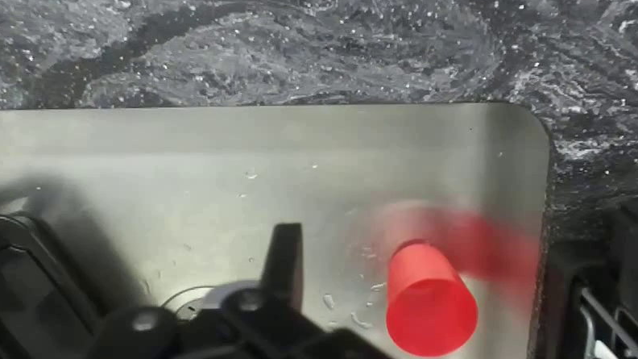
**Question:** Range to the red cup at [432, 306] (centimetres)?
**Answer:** about 48.0 cm

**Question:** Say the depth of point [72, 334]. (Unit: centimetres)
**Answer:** about 58.7 cm

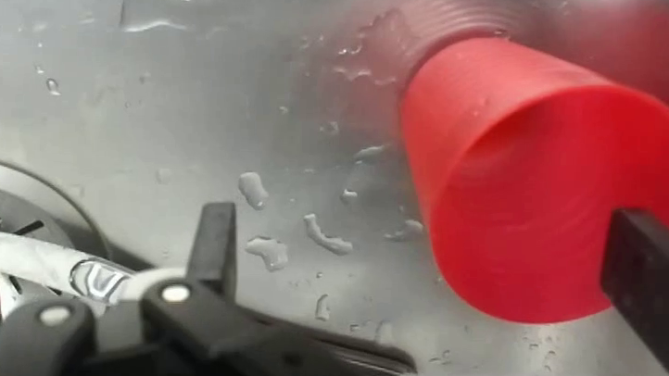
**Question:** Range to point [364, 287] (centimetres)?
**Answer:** about 30.4 cm

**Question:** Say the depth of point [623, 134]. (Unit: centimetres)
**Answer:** about 19.7 cm

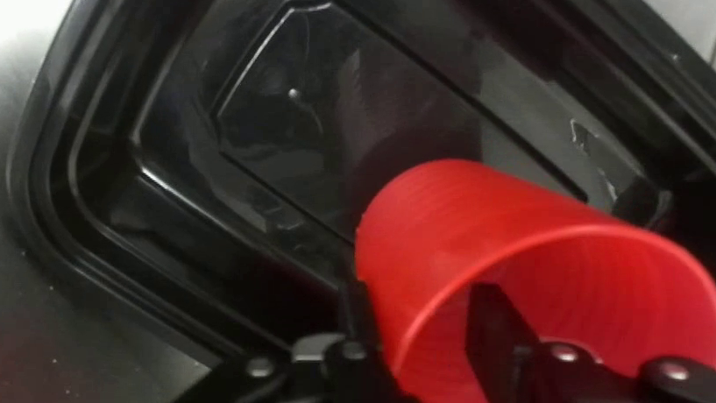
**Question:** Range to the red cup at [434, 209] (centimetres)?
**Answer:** about 17.0 cm

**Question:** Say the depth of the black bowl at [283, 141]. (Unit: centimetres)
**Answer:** about 22.4 cm

